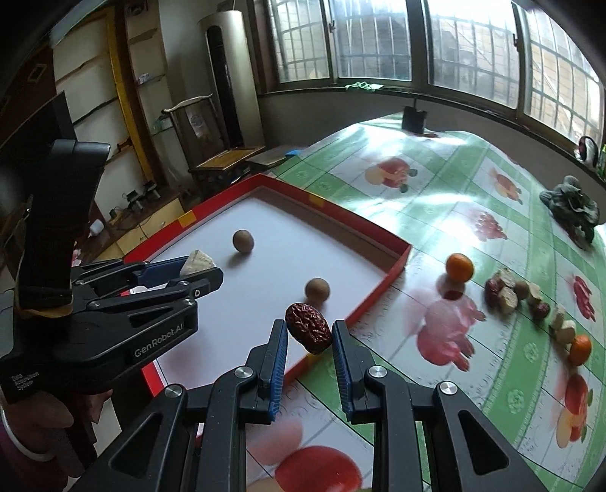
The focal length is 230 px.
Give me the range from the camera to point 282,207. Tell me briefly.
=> Approximately 32.0 centimetres.
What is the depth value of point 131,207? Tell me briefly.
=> I'd say 143.3 centimetres.
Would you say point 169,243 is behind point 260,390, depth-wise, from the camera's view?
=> yes
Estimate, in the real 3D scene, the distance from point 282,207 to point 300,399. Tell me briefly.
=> I get 24.8 centimetres.
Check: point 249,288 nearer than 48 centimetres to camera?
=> yes
